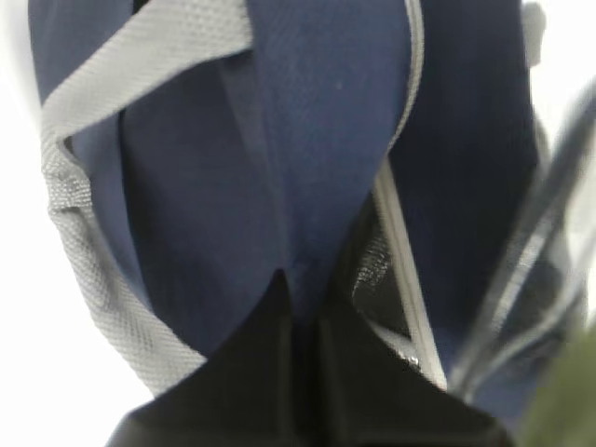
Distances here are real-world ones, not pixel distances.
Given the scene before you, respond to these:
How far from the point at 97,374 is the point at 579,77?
0.37 m

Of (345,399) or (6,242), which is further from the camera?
(6,242)

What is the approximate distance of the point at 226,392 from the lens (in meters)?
0.06

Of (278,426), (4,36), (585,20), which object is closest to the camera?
(278,426)

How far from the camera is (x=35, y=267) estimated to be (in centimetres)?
24.0

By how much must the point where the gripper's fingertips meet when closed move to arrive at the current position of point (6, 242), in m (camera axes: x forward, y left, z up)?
(0.113, 0.149, 0.018)

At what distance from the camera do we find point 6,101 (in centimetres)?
22.1

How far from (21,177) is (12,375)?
4.20 inches

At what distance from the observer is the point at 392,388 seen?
0.219 feet

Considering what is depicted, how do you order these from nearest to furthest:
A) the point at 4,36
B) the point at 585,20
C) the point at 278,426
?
the point at 278,426, the point at 4,36, the point at 585,20

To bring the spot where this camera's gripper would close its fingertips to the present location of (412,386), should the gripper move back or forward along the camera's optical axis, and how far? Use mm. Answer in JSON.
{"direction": "back", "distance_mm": 52}

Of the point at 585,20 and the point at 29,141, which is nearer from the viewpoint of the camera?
the point at 29,141

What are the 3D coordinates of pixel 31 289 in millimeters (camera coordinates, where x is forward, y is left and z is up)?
(241, 139, -42)

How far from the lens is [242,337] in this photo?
0.08 meters

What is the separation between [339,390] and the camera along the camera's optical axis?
0.07 meters

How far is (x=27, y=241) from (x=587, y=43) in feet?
1.25

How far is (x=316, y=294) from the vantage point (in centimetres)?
10.0

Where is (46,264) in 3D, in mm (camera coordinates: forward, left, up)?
(241, 131, -29)

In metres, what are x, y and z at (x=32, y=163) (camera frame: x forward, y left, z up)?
(0.229, 0.132, 0.022)

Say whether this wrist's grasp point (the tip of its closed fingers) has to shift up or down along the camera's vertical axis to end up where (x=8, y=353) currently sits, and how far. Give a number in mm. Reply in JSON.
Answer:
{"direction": "down", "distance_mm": 41}

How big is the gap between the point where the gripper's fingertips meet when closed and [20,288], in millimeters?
188

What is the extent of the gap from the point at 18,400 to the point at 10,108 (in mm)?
155

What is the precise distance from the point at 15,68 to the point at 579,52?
353mm

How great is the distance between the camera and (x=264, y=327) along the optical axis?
87 mm

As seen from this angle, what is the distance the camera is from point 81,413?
10.33 inches

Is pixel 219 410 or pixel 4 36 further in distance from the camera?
pixel 4 36

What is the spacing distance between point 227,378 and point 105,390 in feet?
0.77
